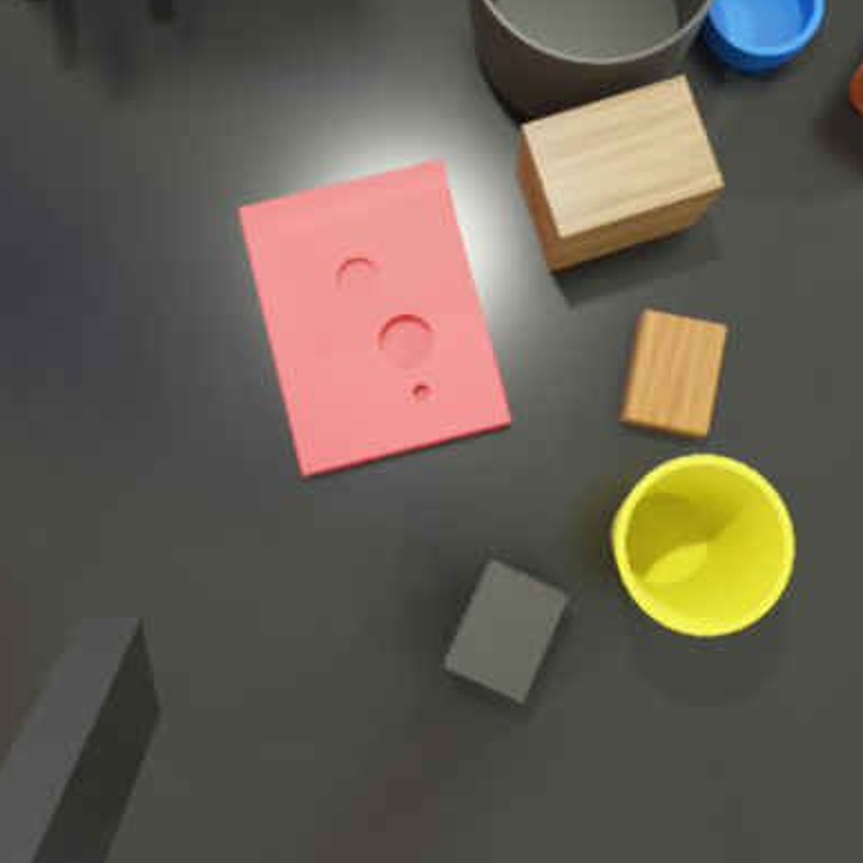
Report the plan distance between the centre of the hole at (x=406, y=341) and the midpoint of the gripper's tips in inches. around 4.0 in
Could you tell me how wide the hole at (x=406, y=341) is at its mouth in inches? around 1.0 in
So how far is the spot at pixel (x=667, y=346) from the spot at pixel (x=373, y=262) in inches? around 5.4 in
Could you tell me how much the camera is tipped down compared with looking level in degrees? around 85 degrees
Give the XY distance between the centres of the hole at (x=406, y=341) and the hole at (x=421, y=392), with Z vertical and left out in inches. around 1.0 in
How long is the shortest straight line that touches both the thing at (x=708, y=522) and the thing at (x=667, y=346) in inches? around 0.9 in
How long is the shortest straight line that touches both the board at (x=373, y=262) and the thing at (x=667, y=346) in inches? around 2.0 in
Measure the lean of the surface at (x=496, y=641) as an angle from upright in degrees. around 90 degrees
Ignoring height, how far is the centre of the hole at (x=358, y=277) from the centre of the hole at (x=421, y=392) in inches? around 2.4 in
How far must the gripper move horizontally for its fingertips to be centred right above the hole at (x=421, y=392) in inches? around 3.1 in
